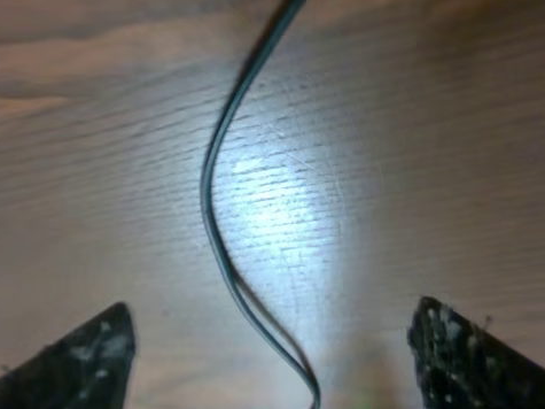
- Which is nearer to us in this shot, pixel (273, 330) or pixel (301, 125)?
= pixel (301, 125)
- How far off is pixel (402, 228) from whoever took this picture, in cm?
= 16.7
- Is pixel (83, 16) less than 5.5 centimeters from the camera? Reply YES or NO.
= NO.
